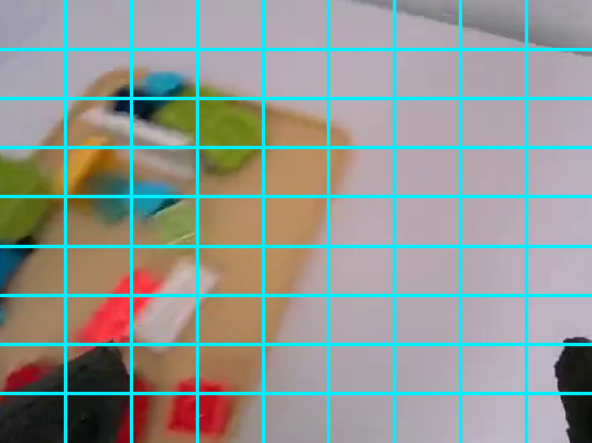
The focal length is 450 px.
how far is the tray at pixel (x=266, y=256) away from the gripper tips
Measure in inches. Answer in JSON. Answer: {"result_in": 10.7}
